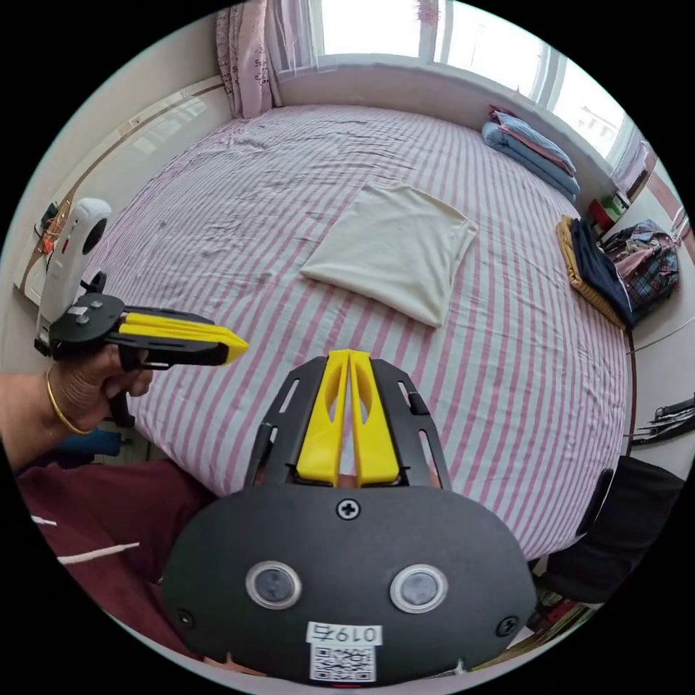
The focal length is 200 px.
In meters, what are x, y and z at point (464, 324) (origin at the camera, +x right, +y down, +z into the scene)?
(0.195, -0.048, 0.312)

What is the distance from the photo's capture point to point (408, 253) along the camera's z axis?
33.4 centimetres

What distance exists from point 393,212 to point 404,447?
456 millimetres

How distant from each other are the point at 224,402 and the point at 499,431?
0.452m

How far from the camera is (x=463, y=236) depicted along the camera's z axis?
0.334m

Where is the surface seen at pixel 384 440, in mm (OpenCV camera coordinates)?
(13, 32, 69)

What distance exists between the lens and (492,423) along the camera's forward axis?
26.4cm

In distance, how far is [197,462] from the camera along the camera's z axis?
0.263 meters

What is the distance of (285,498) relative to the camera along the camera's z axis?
0.149ft

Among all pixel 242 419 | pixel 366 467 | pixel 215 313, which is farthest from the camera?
pixel 215 313

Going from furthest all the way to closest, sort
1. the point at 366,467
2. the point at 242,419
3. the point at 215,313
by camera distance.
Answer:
the point at 215,313, the point at 242,419, the point at 366,467

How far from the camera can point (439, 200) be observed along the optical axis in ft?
1.164

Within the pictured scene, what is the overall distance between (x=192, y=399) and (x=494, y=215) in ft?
2.689

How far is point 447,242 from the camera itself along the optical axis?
0.334 m

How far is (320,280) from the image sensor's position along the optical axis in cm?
32.8

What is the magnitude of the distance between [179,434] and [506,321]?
638 mm

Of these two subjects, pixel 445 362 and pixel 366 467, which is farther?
pixel 445 362

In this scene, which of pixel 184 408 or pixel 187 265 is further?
pixel 187 265

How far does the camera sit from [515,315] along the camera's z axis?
30.9 cm

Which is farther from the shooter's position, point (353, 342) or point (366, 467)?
point (353, 342)

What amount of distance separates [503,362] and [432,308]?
15.9 centimetres

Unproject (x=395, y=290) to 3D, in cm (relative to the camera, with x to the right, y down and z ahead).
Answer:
(7.3, -9.9, 31.0)

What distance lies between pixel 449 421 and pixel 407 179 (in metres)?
0.596
